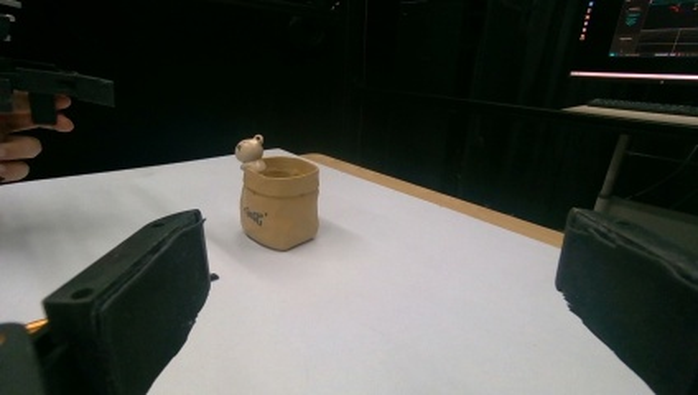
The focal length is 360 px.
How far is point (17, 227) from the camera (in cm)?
36.6
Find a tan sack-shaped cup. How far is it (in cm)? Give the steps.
Location: (280, 201)
Opposite edges: (241, 203), (316, 203)
Size in pixels = 316 - 241 = 75 px
Real size ~ 7.7 cm
Depth = focal length * real size / size in pixels = 360 * 7.7 / 75 = 37.0 cm
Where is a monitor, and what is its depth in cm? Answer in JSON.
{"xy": [657, 28], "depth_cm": 122.9}
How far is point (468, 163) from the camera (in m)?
1.53
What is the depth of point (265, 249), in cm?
35.8
